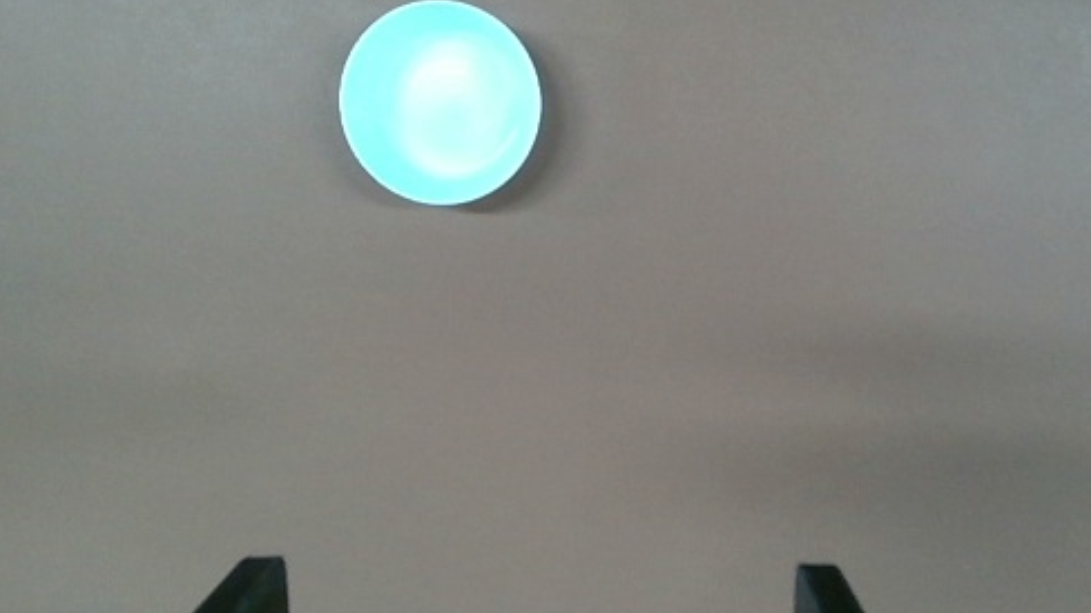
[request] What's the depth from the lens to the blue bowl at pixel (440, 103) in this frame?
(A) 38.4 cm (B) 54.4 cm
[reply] B
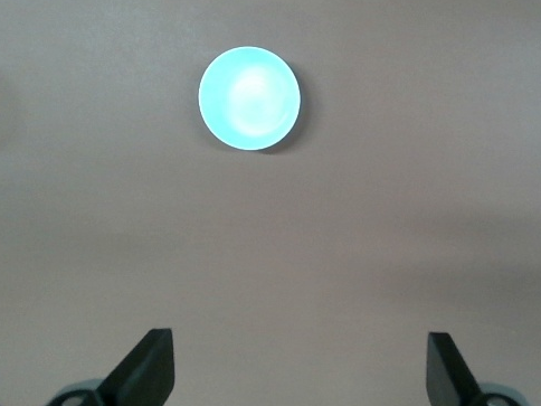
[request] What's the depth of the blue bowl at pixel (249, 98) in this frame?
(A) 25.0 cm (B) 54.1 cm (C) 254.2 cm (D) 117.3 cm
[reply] B
